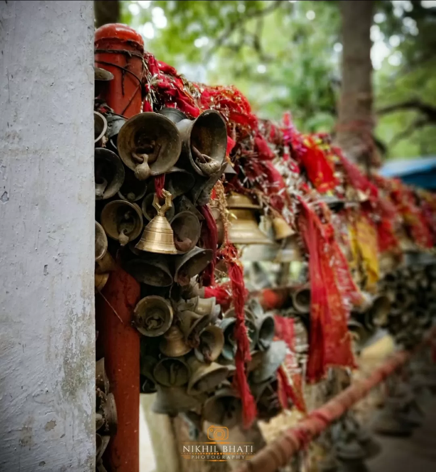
- If I'm looking through this camera, how far away is the bronze bell at (149,144)?
- 97.6 cm
- Would a ruler show the bronze bell at (149,144) as wider than 8 cm? Return a boolean.
- true
- The hanging bell at (204,141) — real length?
- 9.8 cm
- Distance of the bronze bell at (149,144) relative to the hanging bell at (204,141)?
- 9.2 cm
